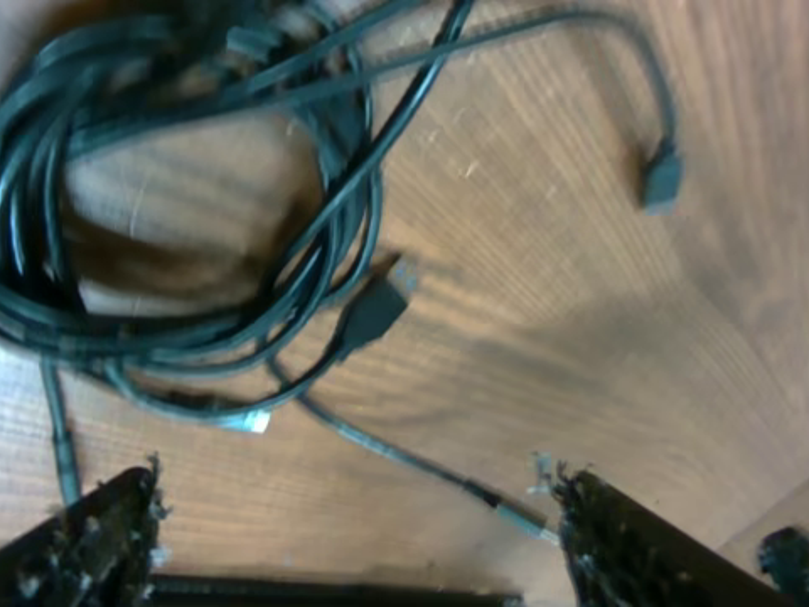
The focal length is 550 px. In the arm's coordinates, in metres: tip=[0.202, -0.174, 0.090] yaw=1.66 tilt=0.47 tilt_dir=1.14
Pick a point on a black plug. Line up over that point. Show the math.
Black plug: pixel (663, 171)
Spot straight below the gripper: (228, 217)
Error right in the picture ≈ 0.181 m
Error up in the picture ≈ -0.013 m, after correcting for the viewing angle (in raw pixels, the point is above the landing spot)
Picture right, in the arm's axes = (cos(yaw), sin(yaw)) = (cos(1.66), sin(1.66)) = (-0.089, 0.996)
Picture up, in the arm's axes = (-sin(yaw), cos(yaw)) = (-0.996, -0.089)
Move = error right · picture right + error up · picture up = 0.181 · (-0.089, 0.996) + (-0.013) · (-0.996, -0.089) = (-0.003, 0.181) m
Target = tip + move = (0.202, -0.174) + (-0.003, 0.181) = (0.199, 0.007) m
Distance to move = √((-0.003)² + 0.181²) = 0.181 m
Already lined up (within 0.02 m)? 0.181 ≥ 0.02, so no
